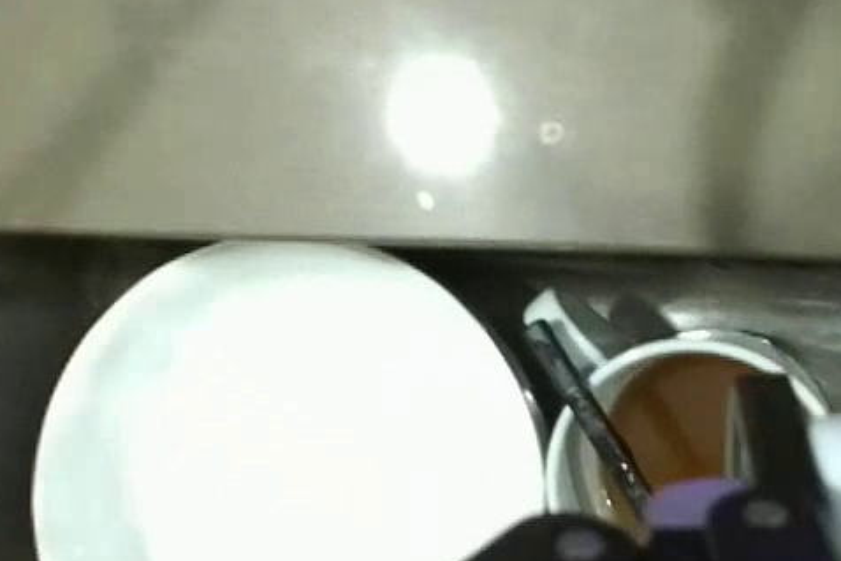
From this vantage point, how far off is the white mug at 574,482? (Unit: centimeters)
38.5cm

